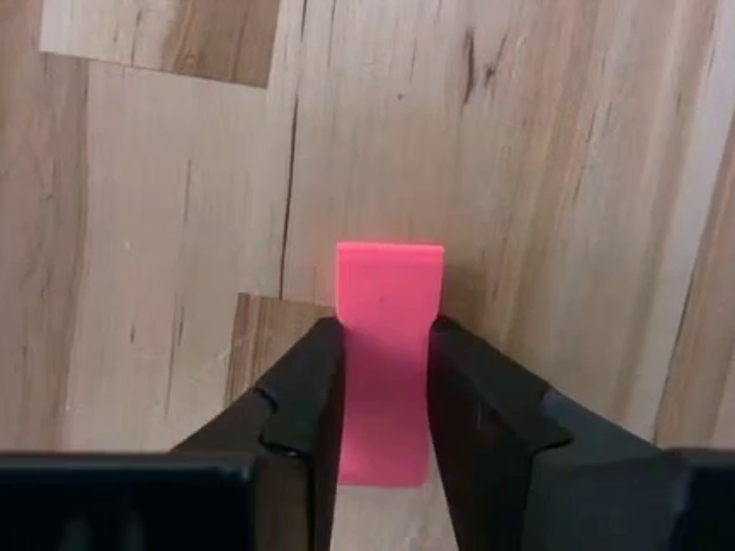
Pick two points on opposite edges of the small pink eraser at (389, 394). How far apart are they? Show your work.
Actual size ≈ 4.6 cm
Edge pixels: (389, 242), (389, 487)
Size in pixels = 487 - 242 = 245 px
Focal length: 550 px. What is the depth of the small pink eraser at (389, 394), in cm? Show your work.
Depth = focal length · actual size / size in pixels = 550 · 4.6 / 245 = 10.3 cm
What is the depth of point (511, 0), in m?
0.10
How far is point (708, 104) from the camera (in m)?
0.10
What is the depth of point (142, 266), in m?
0.11
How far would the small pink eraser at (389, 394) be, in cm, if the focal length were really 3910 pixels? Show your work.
Depth = focal length · actual size / size in pixels = 3910 · 4.6 / 245 = 73.4 cm
